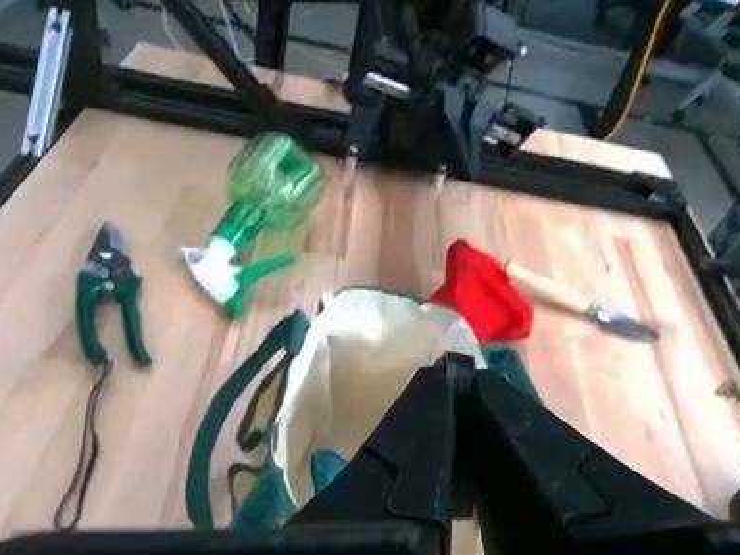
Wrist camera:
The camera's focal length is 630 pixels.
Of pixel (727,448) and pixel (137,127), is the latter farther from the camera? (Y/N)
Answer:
Y
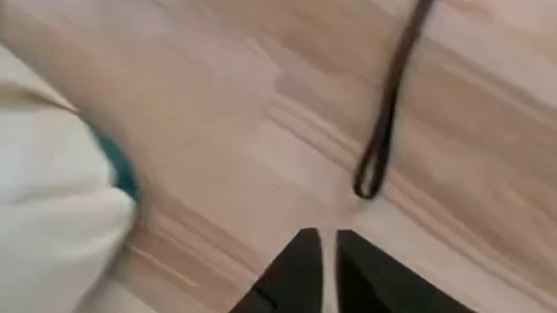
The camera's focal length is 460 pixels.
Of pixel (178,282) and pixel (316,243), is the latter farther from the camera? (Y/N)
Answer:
N
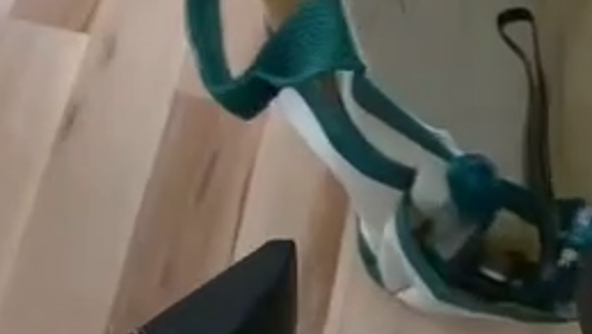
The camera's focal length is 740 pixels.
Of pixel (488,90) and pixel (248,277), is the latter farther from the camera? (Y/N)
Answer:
N
